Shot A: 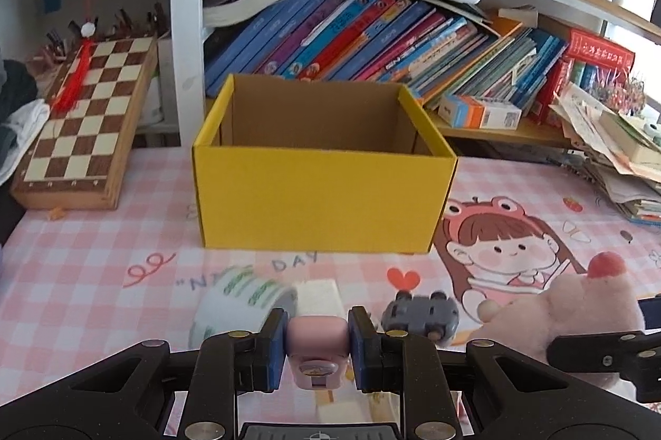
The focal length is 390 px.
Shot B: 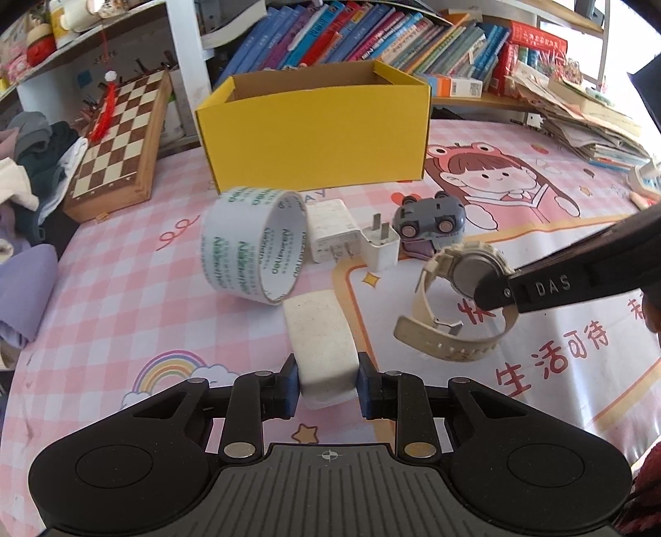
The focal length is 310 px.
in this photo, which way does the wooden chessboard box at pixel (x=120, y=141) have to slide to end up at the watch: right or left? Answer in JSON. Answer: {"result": "right"}
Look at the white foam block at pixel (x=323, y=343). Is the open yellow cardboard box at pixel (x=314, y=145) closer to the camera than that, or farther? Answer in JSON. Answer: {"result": "farther"}
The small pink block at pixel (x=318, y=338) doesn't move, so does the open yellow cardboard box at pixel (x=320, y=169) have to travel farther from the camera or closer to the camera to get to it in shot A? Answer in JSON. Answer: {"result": "closer"}
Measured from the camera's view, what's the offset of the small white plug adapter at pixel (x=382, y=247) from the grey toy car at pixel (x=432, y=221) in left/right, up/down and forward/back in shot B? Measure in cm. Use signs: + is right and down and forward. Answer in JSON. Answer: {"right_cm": -3.9, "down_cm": 2.0, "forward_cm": 0.5}
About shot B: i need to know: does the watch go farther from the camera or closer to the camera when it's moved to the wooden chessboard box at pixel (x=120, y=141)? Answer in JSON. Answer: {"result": "farther"}
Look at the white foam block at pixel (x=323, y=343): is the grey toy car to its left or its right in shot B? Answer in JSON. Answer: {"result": "right"}
